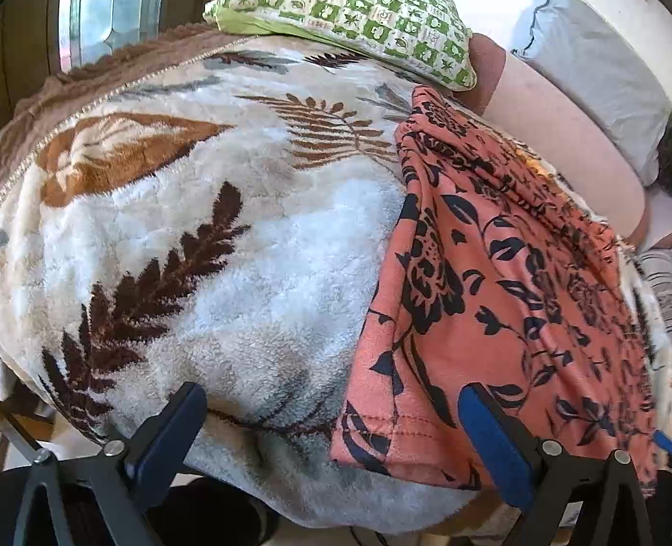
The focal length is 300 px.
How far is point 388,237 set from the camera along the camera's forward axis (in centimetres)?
15.6

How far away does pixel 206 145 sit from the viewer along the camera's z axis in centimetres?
17.6

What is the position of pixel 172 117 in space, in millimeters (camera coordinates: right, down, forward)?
(-128, -127, 188)

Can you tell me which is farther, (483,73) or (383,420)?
(483,73)

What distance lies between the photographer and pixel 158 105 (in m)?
0.20

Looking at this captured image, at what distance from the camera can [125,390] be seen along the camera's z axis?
9.3cm

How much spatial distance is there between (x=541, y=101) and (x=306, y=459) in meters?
0.82

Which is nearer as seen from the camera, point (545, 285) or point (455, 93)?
point (545, 285)

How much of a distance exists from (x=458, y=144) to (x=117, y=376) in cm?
34.4

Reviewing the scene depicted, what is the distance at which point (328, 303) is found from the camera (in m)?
0.14

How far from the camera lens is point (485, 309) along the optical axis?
0.542 ft

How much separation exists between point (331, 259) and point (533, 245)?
6.83 inches

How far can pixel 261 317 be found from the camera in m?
0.13

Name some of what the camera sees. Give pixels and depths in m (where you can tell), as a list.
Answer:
- fleece leaf-pattern blanket [216, 267]: 0.132 m
- window [109, 10]
- green-and-white patterned pillow [351, 19]
- grey pillow [593, 64]

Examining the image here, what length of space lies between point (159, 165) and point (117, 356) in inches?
4.75

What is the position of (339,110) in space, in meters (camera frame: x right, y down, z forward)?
(0.005, -0.168, 0.273)

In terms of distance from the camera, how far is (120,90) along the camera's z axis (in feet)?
0.65
